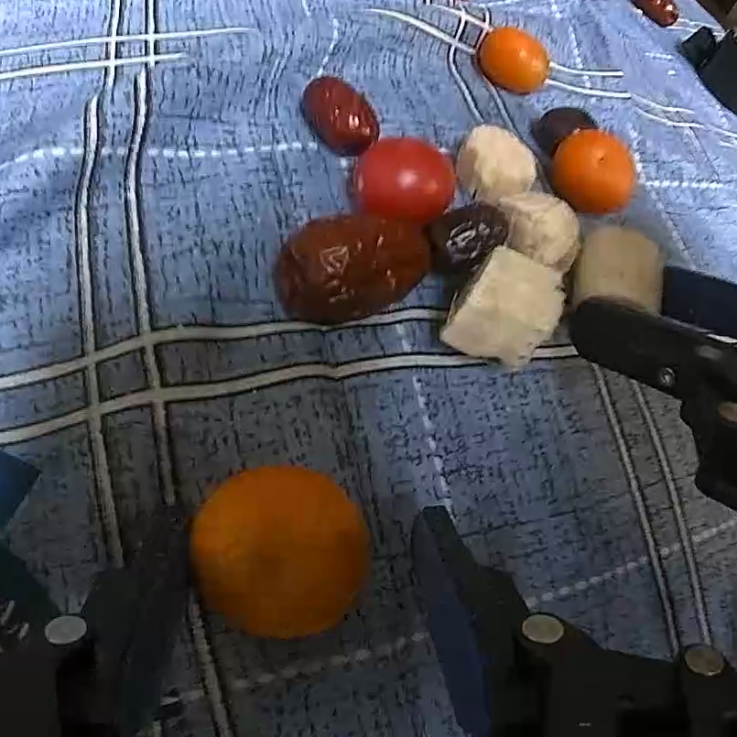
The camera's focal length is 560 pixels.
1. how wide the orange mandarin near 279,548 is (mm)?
about 36 mm
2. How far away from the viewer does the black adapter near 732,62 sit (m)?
about 0.275 m
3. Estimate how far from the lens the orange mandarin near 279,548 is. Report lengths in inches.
about 4.1 in
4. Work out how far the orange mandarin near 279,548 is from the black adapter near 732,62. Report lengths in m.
about 0.446 m
